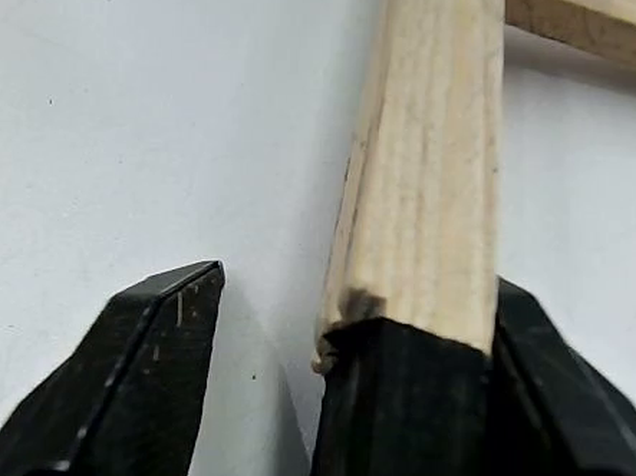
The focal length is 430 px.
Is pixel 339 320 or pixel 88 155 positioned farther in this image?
pixel 88 155

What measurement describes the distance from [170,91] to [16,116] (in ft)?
0.131

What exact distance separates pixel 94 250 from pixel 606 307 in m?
0.123

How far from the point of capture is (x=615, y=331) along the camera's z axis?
0.327 ft

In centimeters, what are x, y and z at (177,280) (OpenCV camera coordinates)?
(-2.6, 0.8, 8.0)

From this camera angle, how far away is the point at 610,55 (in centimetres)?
11.5

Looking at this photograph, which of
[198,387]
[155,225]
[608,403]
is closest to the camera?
[608,403]

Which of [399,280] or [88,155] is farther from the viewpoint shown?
[88,155]

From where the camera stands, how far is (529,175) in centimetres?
11.3

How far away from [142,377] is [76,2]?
0.123m

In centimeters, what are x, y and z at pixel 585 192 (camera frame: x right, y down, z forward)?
(6.9, -1.2, 11.2)

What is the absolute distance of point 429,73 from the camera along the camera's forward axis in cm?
8.3

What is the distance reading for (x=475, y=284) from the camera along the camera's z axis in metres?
0.064

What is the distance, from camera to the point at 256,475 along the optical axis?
0.087 metres

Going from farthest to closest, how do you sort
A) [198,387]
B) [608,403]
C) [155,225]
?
1. [155,225]
2. [198,387]
3. [608,403]

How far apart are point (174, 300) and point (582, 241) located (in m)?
0.096

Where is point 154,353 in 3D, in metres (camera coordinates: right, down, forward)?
(-0.025, 0.018, 0.067)

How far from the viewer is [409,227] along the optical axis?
67 mm

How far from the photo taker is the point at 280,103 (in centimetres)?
12.0

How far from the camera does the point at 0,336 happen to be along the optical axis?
0.098m

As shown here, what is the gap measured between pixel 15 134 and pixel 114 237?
1.58 inches
